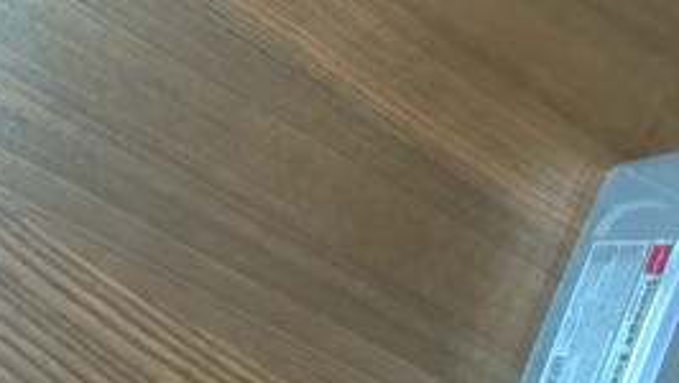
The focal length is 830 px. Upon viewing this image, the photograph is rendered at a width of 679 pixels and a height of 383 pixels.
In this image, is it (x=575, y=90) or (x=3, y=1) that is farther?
(x=575, y=90)

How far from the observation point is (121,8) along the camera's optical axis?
0.34 m

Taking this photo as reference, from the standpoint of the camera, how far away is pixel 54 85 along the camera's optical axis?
0.34 metres

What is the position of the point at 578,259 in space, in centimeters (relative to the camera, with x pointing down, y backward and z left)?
(2.9, -38.0, -10.5)

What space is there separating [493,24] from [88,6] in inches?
7.21

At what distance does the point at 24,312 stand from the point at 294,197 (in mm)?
122

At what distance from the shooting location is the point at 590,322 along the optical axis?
0.34 meters

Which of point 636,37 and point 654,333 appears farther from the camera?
point 636,37

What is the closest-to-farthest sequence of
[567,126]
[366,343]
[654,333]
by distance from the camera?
[654,333]
[366,343]
[567,126]

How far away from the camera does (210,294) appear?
0.35 meters

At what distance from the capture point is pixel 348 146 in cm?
36.8

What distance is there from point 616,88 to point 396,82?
10.7 centimetres

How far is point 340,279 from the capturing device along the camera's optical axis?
366 millimetres

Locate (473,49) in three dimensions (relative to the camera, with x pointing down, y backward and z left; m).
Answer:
(-0.065, -0.382, -0.061)

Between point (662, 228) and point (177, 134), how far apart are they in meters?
0.20

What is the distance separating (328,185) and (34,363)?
5.65 inches

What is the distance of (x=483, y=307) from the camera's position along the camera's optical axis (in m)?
0.38

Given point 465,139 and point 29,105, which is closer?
point 29,105

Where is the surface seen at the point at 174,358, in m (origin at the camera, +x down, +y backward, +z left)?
(0.070, -0.348, 0.070)

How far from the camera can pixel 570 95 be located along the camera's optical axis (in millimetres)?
393

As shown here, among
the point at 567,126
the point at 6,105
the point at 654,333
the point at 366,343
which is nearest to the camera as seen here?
the point at 654,333

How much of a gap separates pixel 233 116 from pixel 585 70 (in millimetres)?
168

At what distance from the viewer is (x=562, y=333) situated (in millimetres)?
360
